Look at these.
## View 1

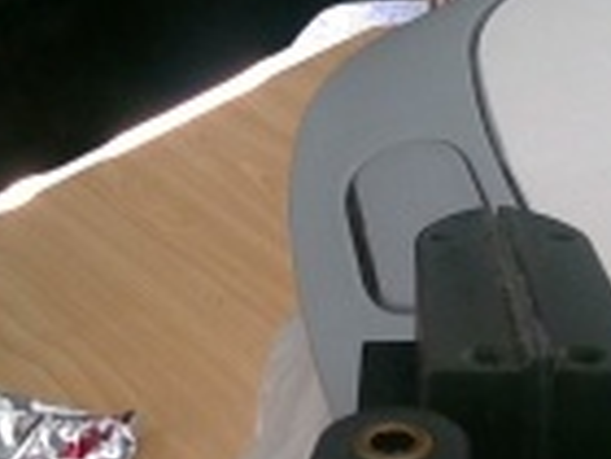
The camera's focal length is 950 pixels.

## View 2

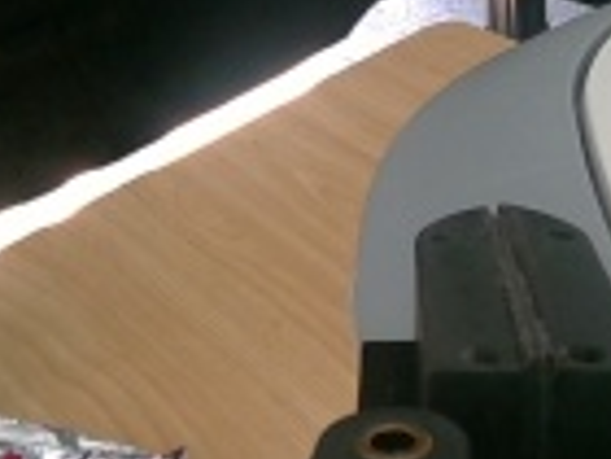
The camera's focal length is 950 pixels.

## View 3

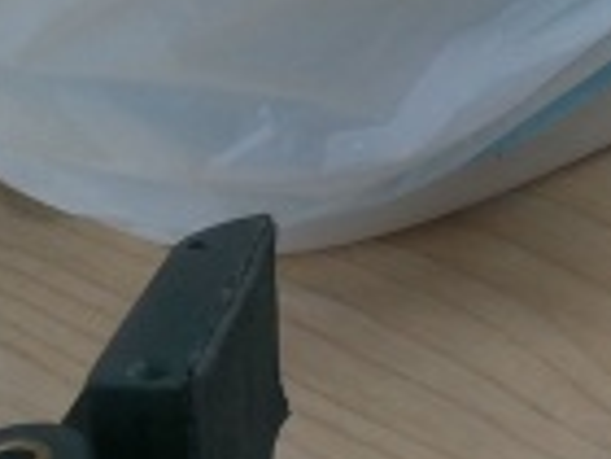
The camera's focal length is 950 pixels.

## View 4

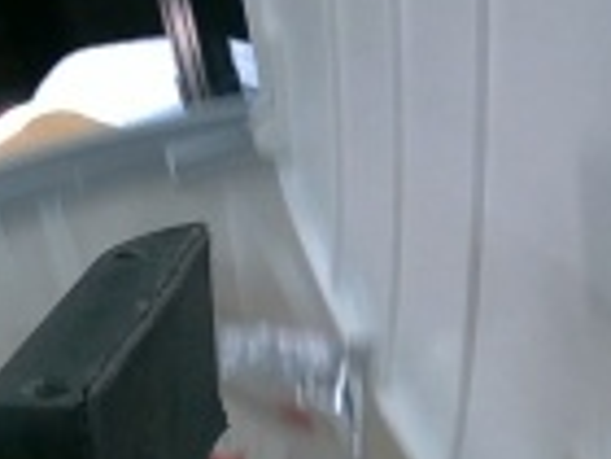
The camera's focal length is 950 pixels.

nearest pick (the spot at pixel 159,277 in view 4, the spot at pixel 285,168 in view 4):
The spot at pixel 159,277 in view 4.
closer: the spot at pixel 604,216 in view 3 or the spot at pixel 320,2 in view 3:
The spot at pixel 320,2 in view 3.
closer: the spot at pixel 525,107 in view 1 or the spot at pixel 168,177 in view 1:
The spot at pixel 525,107 in view 1.
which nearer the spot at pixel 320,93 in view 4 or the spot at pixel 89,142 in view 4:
The spot at pixel 320,93 in view 4.
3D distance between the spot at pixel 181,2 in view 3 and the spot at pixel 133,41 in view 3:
0.008 meters.
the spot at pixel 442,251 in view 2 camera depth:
0.105 meters.
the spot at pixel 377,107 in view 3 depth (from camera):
0.134 meters.
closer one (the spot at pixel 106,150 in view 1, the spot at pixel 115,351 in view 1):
The spot at pixel 115,351 in view 1.
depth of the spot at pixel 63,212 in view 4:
0.257 meters.
